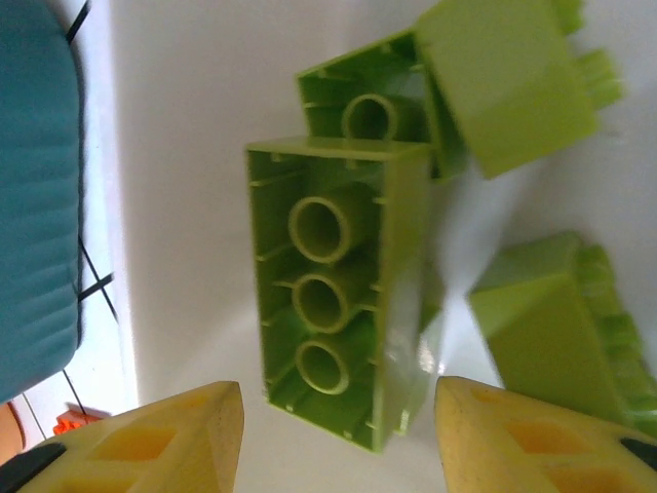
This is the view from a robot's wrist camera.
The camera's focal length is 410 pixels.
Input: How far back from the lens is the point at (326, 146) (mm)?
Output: 84 millimeters
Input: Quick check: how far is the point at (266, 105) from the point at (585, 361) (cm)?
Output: 11.3 centimeters
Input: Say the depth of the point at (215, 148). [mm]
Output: 150 millimeters
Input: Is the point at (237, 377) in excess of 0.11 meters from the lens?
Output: yes
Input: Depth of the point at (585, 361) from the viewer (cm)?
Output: 7.6 centimeters
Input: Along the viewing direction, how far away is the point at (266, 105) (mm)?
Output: 133 millimeters
